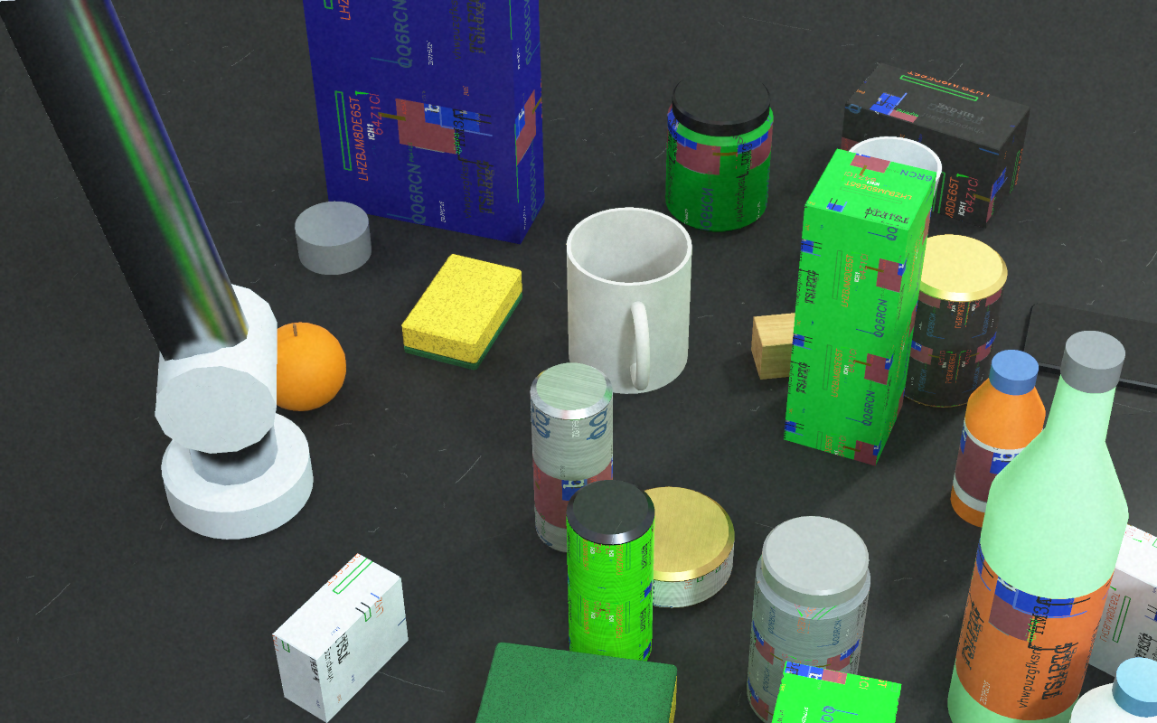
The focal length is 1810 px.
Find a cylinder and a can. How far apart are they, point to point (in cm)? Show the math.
Cylinder: at (333, 238), depth ≈ 144.8 cm
Can: at (610, 569), depth ≈ 108.0 cm
Difference across the image ≈ 30.9 cm
Depth difference = 144.8 - 108.0 = 36.8 cm
Total distance = sqrt(difference across the image^2 + depth difference^2) = sqrt(30.9^2 + 36.8^2) = 48.1 cm
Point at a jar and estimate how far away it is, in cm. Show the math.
Pixel: (719, 150)
Opposite edges: (717, 231), (721, 70)
Apparent size = sqrt((721 - 717)^2 + (231 - 70)^2) = 161 px
Actual size ≈ 13.1 cm
Depth = focal length * actual size / apparent size = 1810 * 13.1 / 161 = 147.3 cm
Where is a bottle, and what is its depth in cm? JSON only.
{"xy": [995, 430], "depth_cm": 118.8}
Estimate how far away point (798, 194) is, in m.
1.53
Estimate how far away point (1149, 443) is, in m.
1.29
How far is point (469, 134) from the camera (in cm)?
142.7
